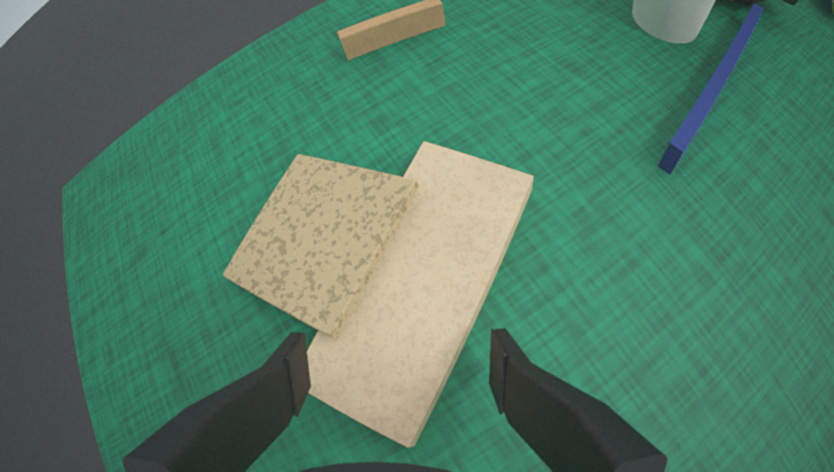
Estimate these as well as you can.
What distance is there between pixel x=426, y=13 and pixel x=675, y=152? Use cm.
17.2
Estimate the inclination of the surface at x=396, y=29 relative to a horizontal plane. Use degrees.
90
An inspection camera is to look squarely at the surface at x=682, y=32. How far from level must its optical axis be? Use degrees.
6
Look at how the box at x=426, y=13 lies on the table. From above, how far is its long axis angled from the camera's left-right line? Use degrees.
19
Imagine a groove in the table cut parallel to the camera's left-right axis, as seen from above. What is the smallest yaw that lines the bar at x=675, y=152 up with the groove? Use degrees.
45
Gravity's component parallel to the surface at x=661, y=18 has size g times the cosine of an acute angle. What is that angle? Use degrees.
6
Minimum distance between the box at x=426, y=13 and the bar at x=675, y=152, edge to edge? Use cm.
16.2
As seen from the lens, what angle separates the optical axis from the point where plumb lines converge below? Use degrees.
26
